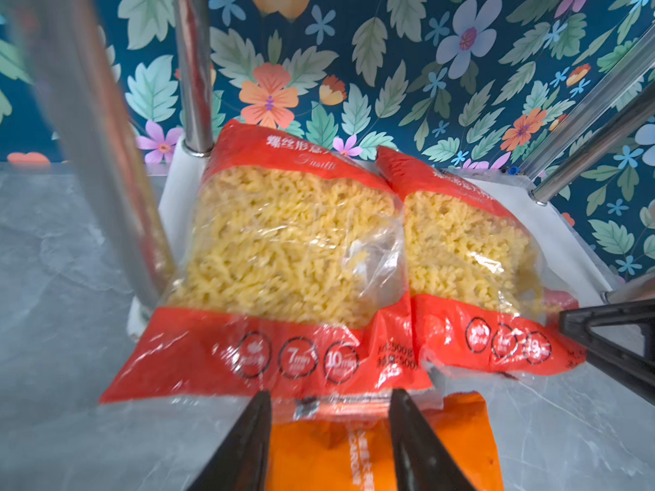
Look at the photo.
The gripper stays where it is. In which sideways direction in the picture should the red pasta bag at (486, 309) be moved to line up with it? left
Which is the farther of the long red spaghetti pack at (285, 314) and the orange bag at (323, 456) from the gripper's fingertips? the orange bag
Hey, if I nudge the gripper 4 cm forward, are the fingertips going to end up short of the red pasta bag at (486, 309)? yep
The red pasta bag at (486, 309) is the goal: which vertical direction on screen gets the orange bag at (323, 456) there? up
